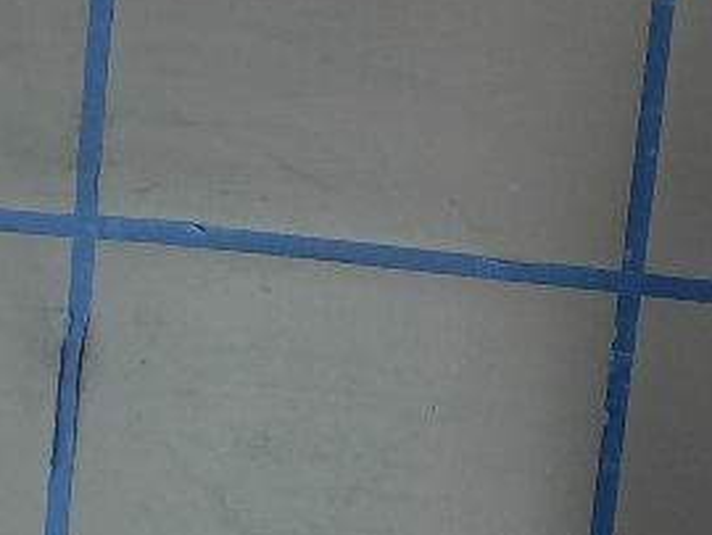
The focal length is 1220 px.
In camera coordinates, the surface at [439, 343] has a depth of 54 cm.
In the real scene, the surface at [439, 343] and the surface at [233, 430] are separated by 10 cm, point to point.
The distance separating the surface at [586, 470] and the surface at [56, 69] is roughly 29 cm.
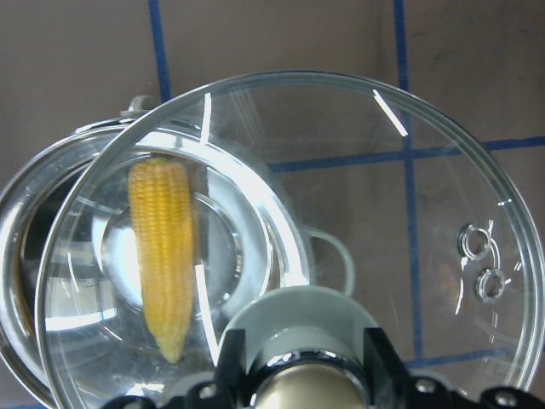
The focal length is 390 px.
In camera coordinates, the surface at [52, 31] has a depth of 39 cm.
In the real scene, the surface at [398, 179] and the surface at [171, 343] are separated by 28 cm, point to point.
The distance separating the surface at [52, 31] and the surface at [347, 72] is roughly 30 cm.
